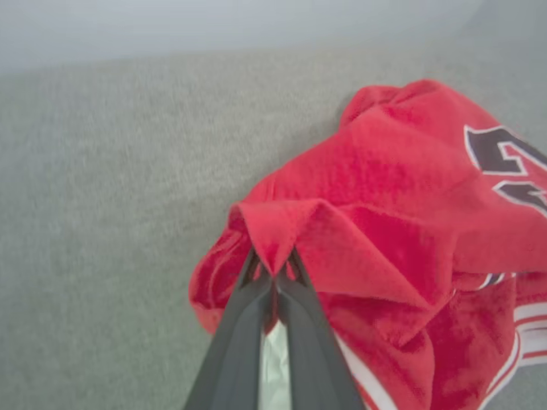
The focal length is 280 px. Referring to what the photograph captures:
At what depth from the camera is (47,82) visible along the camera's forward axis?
0.683 feet

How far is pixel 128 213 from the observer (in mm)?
175

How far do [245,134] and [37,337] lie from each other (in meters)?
0.17

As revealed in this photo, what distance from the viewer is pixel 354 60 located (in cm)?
26.5

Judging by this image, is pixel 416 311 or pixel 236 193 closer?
pixel 416 311

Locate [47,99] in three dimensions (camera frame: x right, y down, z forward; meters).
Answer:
(-0.168, -0.079, 0.202)

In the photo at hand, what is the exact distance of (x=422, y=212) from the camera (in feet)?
0.44

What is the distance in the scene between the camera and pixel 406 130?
0.16 m

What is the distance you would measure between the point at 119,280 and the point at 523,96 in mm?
407

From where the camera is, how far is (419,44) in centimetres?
29.5

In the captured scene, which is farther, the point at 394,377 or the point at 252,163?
the point at 252,163

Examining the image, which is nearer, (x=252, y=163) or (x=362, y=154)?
(x=362, y=154)

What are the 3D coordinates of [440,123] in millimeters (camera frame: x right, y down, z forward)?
(101, -49, 165)

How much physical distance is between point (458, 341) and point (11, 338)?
0.800 ft

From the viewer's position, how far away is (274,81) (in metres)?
0.24

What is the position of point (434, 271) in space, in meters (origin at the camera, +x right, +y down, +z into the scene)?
(0.071, 0.030, 0.123)

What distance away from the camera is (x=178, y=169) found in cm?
19.1

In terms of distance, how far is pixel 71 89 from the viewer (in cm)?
20.8

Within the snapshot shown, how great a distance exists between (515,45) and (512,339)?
0.37 metres

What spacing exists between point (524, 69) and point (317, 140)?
300mm

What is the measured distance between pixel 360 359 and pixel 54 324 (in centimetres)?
15.9
